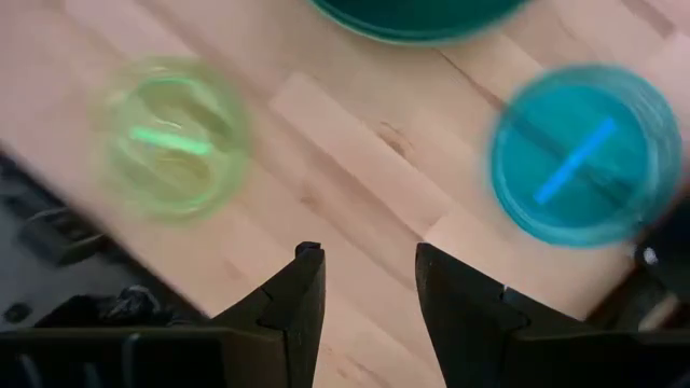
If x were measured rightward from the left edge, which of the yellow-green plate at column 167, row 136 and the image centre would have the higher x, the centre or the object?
the centre
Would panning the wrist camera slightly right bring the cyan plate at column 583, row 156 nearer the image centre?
yes
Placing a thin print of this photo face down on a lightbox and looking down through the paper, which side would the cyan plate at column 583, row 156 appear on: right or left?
left
